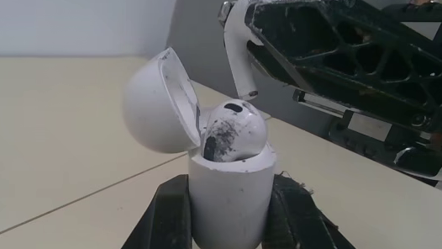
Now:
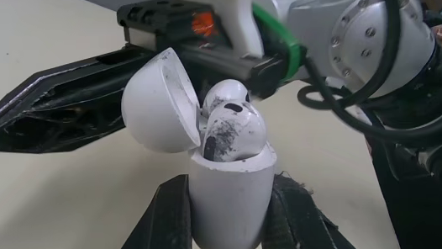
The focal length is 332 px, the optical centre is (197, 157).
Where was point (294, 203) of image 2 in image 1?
on the gripper
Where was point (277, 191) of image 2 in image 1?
on the gripper
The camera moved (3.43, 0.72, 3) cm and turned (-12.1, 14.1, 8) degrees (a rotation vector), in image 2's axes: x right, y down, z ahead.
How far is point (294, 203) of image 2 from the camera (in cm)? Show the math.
Same point in image 1: it moves with the camera, so can't triangulate
Depth by eye ≈ 7.2 cm
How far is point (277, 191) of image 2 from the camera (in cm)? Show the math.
Same point in image 1: it moves with the camera, so can't triangulate
Depth by eye ≈ 7.7 cm
